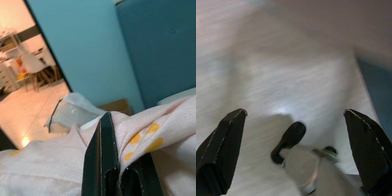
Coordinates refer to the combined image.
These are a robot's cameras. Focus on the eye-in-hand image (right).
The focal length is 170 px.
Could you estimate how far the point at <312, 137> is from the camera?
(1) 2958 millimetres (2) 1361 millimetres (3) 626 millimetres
3
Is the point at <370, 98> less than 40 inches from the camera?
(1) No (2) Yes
2
